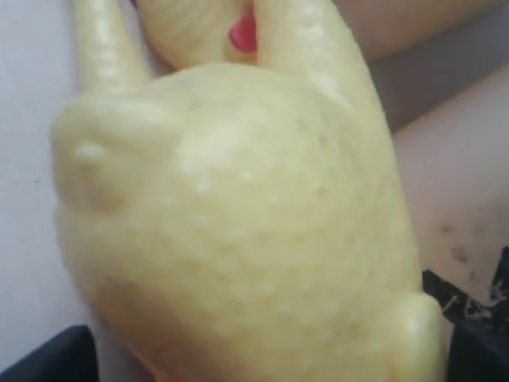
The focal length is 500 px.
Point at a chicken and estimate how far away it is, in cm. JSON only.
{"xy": [237, 240], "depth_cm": 9.0}
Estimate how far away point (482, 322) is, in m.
0.155
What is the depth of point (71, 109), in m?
0.089
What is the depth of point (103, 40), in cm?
14.6
